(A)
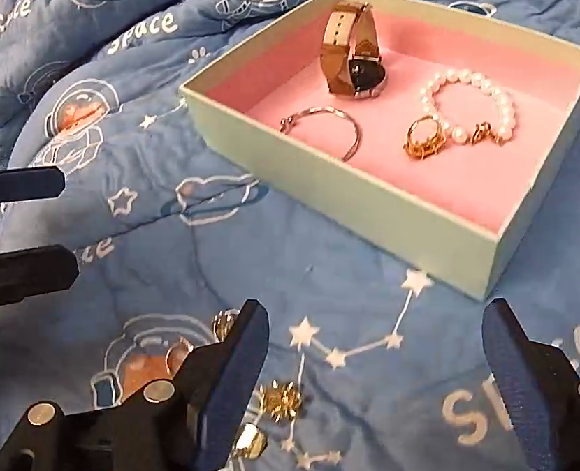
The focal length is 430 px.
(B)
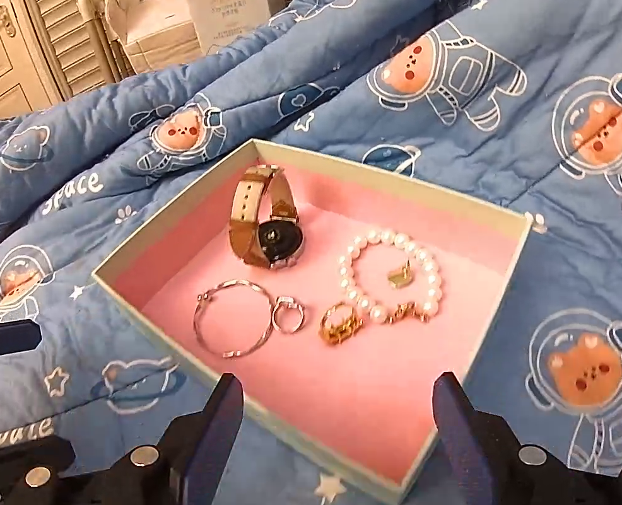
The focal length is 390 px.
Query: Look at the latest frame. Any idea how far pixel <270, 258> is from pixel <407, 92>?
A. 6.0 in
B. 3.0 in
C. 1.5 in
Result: A.
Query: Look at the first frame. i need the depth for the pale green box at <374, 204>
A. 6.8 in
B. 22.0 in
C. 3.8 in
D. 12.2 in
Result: A.
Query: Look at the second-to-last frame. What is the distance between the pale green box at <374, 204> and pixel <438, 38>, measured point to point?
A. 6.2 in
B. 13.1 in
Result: A.
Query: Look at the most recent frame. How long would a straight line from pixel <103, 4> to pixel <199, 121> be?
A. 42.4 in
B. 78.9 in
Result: A.
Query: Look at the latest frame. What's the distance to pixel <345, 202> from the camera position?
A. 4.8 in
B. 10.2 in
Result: B.
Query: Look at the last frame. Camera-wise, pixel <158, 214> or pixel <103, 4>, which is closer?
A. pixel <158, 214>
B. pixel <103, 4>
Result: A.
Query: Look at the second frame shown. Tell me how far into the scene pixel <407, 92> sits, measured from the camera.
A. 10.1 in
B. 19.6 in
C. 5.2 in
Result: A.
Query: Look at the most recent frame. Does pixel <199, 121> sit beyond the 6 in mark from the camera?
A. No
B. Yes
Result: B.
